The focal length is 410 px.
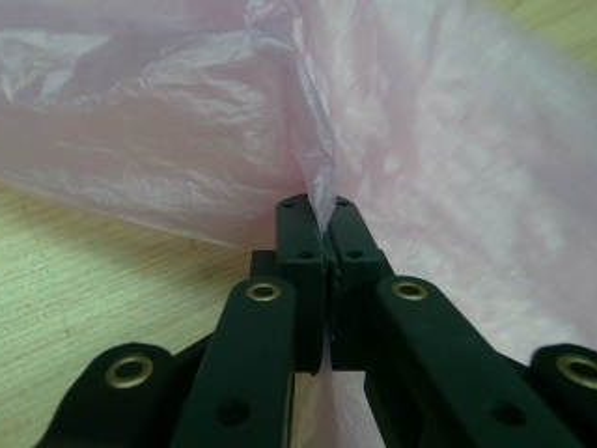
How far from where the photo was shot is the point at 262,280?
7.7cm

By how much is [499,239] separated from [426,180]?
1.31 inches

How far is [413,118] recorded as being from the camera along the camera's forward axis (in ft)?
0.548

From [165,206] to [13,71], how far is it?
0.059m

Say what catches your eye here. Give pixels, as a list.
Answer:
- thin pink film [318,176]

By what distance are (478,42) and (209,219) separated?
16.9 centimetres

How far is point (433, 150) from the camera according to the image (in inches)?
6.35

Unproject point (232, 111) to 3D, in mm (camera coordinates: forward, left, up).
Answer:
(113, 19, 32)

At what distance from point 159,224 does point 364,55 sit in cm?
11.9

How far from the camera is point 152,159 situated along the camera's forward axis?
11.2cm

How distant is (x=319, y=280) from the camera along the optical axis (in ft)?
0.266

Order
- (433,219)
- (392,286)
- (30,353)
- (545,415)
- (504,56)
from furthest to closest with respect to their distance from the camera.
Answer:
1. (504,56)
2. (433,219)
3. (30,353)
4. (392,286)
5. (545,415)

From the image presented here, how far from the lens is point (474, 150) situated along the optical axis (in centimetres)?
16.6

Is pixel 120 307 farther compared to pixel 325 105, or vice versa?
pixel 325 105

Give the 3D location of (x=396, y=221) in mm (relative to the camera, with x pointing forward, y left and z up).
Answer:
(143, -34, 1)

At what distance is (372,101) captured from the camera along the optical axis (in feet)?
0.543

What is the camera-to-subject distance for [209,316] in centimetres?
11.4

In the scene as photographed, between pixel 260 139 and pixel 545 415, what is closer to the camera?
pixel 545 415
